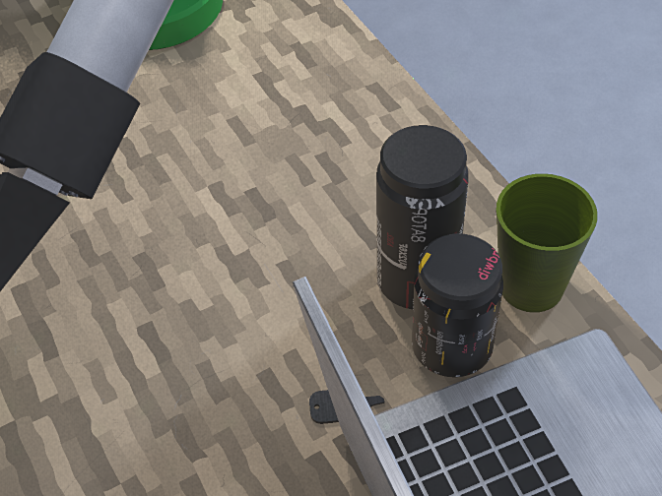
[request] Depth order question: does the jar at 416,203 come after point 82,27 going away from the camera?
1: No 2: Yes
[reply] 2
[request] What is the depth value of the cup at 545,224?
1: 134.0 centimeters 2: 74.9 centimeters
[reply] 2
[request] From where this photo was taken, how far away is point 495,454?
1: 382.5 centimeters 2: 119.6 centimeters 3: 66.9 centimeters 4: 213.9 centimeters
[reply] 3
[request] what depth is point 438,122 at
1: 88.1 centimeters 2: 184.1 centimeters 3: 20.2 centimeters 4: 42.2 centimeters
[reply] 1
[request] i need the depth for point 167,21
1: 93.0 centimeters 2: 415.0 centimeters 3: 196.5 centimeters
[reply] 1
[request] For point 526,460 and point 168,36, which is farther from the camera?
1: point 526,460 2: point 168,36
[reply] 2
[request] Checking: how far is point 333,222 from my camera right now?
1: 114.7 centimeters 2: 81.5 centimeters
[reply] 2
